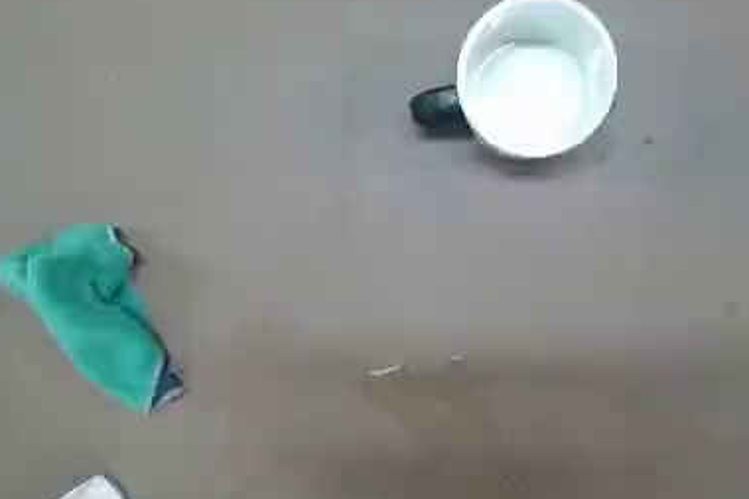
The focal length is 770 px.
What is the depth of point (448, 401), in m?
0.58
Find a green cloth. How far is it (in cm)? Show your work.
Pixel: (73, 279)
Edge pixels: (41, 240), (180, 389)
Span in the image = sqrt((180 - 41)**2 + (389 - 240)**2) = 204 px
Physical span ~ 14.9 cm
Distance from the camera = focal length * physical span / span in the image = 770 * 14.9 / 204 = 56.2 cm
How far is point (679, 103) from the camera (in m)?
0.53
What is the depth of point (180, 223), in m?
0.56
